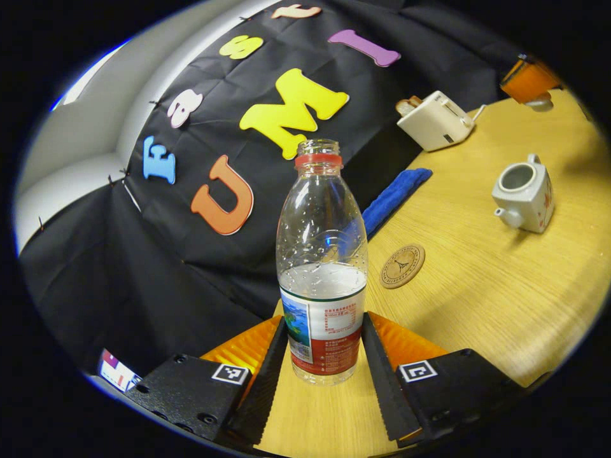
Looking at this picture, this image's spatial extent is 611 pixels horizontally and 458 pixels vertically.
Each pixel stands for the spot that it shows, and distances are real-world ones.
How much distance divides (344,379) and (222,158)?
2.684ft

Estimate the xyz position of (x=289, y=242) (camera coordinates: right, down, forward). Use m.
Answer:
(-0.009, 0.008, 0.110)

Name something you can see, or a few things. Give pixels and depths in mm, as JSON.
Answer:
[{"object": "single wooden table", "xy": [493, 299], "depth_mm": 108}]

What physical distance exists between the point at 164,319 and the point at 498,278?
3.029 feet

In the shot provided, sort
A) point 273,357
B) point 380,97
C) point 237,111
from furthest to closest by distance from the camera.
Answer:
point 237,111, point 380,97, point 273,357

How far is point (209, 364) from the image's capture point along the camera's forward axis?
0.066 metres

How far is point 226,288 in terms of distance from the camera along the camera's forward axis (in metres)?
0.806

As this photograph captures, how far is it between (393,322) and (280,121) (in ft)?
2.312

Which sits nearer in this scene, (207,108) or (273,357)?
(273,357)

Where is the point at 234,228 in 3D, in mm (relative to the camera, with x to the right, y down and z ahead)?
(-277, -5, 759)

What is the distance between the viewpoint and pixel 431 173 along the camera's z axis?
41.9 cm

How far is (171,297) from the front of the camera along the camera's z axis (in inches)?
25.67

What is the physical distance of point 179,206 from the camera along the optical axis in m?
0.810

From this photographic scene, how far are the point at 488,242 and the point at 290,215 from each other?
21.6cm

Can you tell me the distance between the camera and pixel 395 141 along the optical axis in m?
0.564

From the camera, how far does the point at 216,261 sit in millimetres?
799

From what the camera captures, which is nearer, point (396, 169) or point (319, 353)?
point (319, 353)

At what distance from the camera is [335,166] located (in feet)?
0.366
